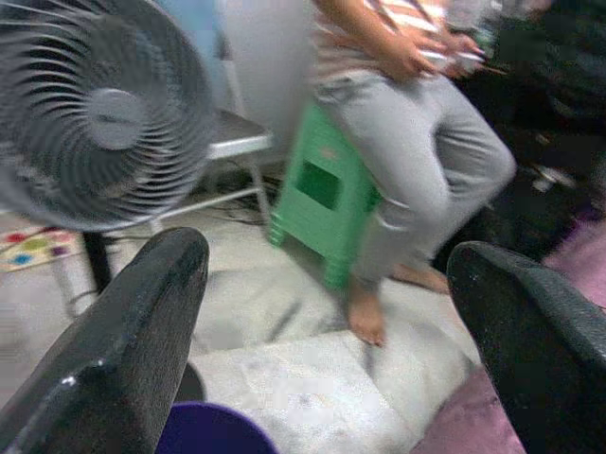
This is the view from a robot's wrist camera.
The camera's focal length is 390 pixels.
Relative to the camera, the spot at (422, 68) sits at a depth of 84.0 cm.
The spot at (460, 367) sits 105.6 cm from the camera.
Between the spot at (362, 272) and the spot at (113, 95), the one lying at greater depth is the spot at (362, 272).
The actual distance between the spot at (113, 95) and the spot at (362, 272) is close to 77.5 cm.
